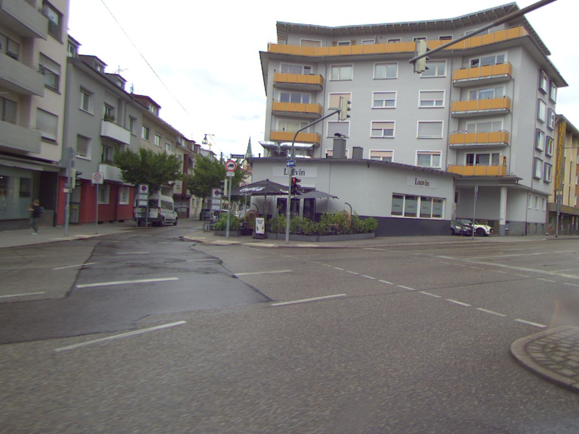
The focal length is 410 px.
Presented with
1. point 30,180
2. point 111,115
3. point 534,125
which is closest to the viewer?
point 30,180

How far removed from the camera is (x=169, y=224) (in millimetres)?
33936

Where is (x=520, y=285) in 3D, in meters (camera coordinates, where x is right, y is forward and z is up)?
(5.03, 8.52, -1.44)

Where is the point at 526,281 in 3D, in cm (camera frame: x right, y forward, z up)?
(553, 907, -146)

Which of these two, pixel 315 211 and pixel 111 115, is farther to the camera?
pixel 111 115

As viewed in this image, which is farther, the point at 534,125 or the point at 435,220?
the point at 534,125

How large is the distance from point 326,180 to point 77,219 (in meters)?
18.0

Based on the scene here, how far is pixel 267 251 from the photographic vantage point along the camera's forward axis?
1495cm

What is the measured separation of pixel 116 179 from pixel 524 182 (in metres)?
35.5

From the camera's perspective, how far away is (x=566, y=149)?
159ft

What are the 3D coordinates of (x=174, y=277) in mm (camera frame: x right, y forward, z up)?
(-2387, 8924, -1220)

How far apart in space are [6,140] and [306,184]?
14805mm

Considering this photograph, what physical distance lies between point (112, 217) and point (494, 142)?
107ft

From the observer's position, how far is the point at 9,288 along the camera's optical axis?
756cm

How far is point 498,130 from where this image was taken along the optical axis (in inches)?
1298

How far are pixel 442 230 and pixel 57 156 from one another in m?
24.7

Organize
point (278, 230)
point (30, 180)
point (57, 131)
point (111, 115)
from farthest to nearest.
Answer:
point (111, 115)
point (57, 131)
point (30, 180)
point (278, 230)

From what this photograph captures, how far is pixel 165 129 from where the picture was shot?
160 ft

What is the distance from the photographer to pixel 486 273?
1025 cm

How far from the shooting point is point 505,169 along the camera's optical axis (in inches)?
1320

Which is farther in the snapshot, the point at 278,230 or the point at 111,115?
the point at 111,115

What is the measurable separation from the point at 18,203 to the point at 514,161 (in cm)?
3548

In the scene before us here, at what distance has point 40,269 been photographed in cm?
960
